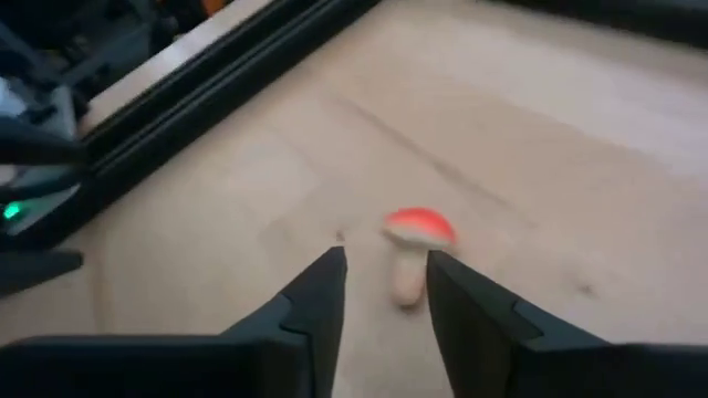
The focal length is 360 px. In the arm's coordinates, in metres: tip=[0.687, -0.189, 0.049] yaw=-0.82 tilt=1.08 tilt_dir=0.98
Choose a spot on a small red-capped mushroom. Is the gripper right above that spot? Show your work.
Small red-capped mushroom: pixel (415, 249)
Where the gripper would land: (423, 308)
Offset right in the image ≈ 0.001 m
Offset up in the image ≈ 0.021 m
Image right, in the arm's axes = (cos(yaw), sin(yaw)) = (cos(-0.82), sin(-0.82)) = (0.682, -0.731)
Image up, in the arm's axes = (-sin(yaw), cos(yaw)) = (0.731, 0.682)
Move = offset right × image right + offset up × image up = 0.001 × (0.682, -0.731) + 0.021 × (0.731, 0.682) = (0.016, 0.014) m
New position = tip + move = (0.687, -0.189) + (0.016, 0.014) = (0.703, -0.175) m
Length of the move = √(0.016² + 0.014²) = 0.021 m
Lined up (within 0.02 m)? 0.021 ≥ 0.02, so no
